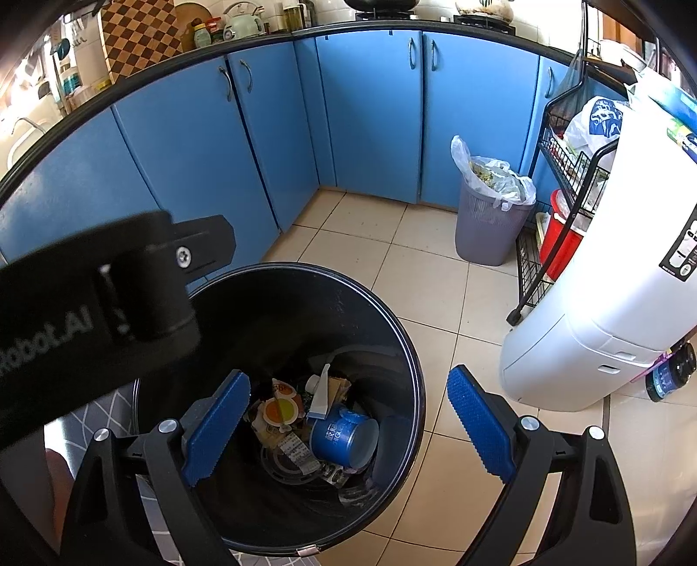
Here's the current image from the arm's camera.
Need to know if the point at [370, 399] is further from the camera than the point at [295, 103].
no
The point at [520, 338] is how far from the point at [370, 399]? A rough figure will do. Write numbers in words.
forty-seven centimetres
depth from camera for the point at [489, 272]
A rough figure will do. Write numbers in words.
eighty-five centimetres
Estimate the camera's range to the point at [481, 429]. A rough figure will do. Write numbers in words.
eight centimetres
Which is nearer to the camera, would you say: the point at [520, 338] or the point at [566, 336]?
the point at [566, 336]
Please report the distance between the lens and the point at [186, 228]. A rough figure will do. Write numbers in words.
seven centimetres
Report the point-to-point distance between the point at [186, 228] and the point at [489, 272]. A rough figure will do. Write numbers in words.
ninety-six centimetres
Measure the straight-line distance from the point at [566, 336] to the point at [295, 103]. A rough figure will do. Write numbers in words.
one hundred six centimetres
